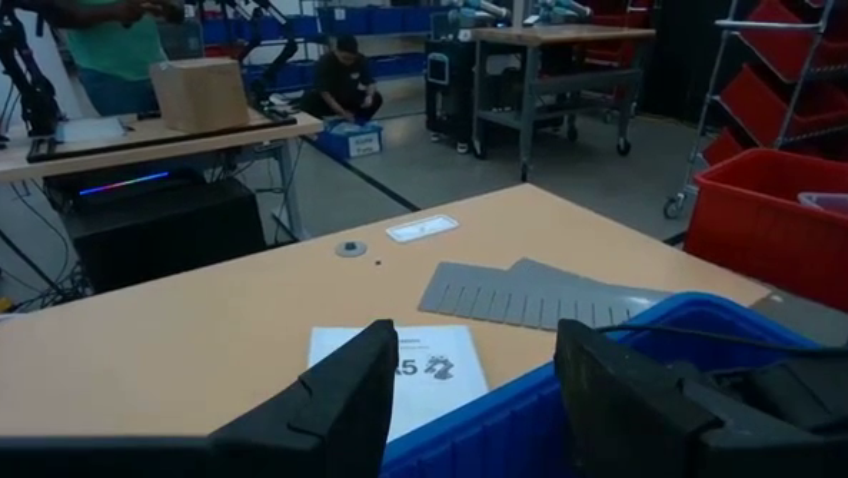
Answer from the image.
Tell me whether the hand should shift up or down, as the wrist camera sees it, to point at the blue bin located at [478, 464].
Down, in its own frame.
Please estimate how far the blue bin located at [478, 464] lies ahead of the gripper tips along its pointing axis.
That'd be 23 cm.
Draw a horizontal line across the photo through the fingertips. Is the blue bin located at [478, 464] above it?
No.
